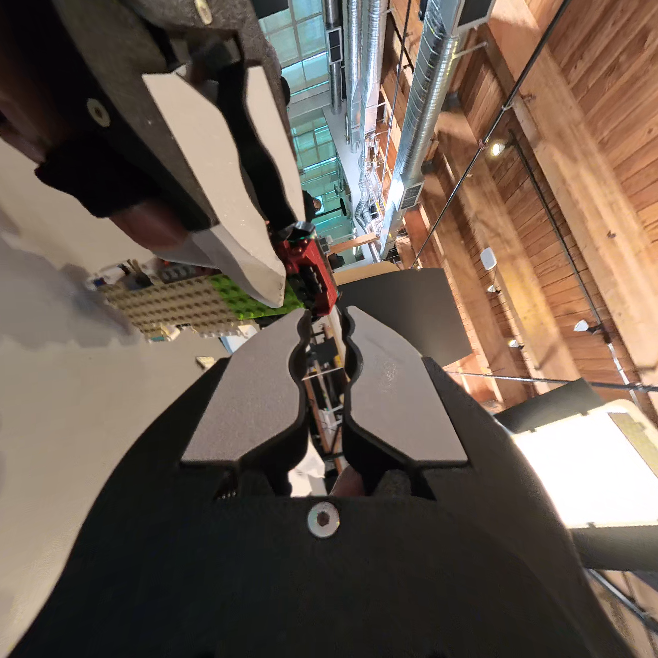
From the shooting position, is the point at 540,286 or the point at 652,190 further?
the point at 540,286

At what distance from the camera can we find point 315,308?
150 millimetres

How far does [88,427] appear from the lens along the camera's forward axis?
0.565ft

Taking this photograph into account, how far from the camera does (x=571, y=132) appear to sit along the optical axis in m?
2.272

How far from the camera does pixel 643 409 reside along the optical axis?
237.9cm

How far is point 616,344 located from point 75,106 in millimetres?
3753

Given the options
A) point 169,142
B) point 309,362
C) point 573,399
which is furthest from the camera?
point 309,362

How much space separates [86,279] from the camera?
0.205 m

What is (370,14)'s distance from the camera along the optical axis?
406.5cm

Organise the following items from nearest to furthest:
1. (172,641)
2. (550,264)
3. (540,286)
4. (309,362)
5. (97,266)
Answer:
1. (172,641)
2. (97,266)
3. (309,362)
4. (550,264)
5. (540,286)

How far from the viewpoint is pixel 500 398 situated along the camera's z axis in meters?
4.410

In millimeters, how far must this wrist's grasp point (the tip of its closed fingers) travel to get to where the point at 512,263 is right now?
4057

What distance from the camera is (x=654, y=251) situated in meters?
2.119

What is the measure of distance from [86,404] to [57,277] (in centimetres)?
8.7

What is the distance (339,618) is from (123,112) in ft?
0.374

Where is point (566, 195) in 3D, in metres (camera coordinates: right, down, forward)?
(1.943, -1.089, 2.257)

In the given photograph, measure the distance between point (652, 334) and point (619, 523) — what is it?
7.851 ft

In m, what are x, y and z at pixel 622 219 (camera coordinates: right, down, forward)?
(2.301, -0.858, 2.164)

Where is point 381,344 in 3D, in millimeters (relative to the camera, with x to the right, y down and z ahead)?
(19, 6, 101)

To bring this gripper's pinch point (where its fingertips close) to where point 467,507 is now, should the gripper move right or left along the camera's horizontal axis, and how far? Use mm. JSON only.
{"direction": "right", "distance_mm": 28}

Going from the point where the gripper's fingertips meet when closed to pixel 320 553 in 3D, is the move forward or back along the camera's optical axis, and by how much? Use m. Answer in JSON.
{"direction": "back", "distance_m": 0.099}

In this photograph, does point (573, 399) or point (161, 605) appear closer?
point (161, 605)

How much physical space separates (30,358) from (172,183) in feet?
0.493

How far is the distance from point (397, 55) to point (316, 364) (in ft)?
18.739

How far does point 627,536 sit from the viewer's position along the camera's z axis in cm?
52.8

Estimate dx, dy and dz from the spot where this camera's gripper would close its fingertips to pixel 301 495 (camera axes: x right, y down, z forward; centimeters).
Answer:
(-4.9, 30.5, 34.8)

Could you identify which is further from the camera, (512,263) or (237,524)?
(512,263)
